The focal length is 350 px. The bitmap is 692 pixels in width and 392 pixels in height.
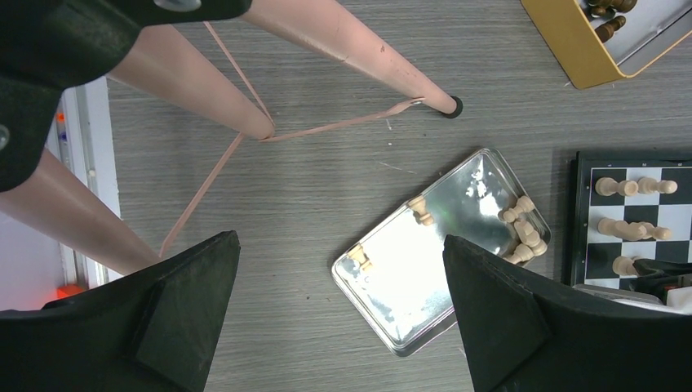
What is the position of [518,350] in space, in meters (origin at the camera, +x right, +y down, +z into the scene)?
(0.042, 0.037, 0.085)

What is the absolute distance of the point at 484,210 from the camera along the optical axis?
1.121 ft

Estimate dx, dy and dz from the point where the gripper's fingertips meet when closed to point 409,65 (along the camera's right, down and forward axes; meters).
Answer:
(0.030, -0.074, 0.001)

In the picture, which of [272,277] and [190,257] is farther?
[272,277]

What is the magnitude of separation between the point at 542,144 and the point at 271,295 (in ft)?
0.98

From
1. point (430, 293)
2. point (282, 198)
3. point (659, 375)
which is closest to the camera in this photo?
point (659, 375)

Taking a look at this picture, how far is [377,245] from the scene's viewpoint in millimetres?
335

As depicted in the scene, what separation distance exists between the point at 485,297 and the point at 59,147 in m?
0.36

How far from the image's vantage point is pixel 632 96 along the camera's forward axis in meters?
0.34

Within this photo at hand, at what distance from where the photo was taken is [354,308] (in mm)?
339

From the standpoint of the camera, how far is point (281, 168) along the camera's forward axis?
1.052 feet

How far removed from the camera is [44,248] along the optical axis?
312 millimetres

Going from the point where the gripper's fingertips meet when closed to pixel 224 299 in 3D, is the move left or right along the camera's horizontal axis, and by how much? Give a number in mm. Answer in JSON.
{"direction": "left", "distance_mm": 42}

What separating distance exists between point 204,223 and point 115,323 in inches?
10.34

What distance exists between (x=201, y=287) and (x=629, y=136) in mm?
416

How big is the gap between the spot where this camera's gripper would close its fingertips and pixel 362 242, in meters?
0.19

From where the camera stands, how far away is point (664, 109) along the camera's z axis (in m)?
0.35

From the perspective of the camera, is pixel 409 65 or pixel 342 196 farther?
pixel 342 196

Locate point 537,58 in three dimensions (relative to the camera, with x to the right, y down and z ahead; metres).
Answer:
(0.182, -0.131, 0.333)

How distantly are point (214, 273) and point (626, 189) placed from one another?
33.8 cm

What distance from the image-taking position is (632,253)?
1.109 feet

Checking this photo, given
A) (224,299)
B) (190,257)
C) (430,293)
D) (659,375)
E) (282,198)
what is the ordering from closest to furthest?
(659,375)
(190,257)
(224,299)
(282,198)
(430,293)

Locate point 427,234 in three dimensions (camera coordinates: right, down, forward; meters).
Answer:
(0.078, 0.037, 0.339)

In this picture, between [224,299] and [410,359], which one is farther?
[410,359]

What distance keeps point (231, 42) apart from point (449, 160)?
224 millimetres

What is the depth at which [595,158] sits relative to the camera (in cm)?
32.5

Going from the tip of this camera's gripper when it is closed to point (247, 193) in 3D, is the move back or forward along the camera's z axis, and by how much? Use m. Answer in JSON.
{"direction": "forward", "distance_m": 0.171}
